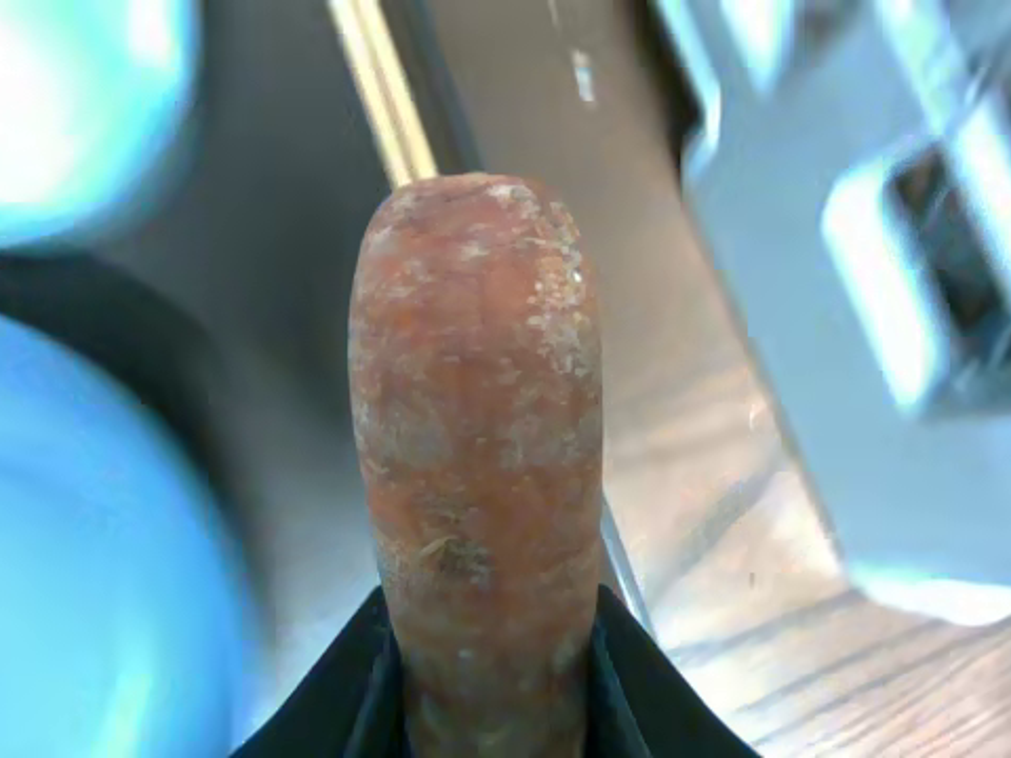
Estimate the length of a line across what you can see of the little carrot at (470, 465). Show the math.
Real span ≈ 2.4 cm
Edge pixels: (361, 465), (601, 465)
Span in the image = 601 - 361 = 240 px
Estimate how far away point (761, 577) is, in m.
0.230
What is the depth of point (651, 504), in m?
0.227
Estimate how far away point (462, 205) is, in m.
0.062
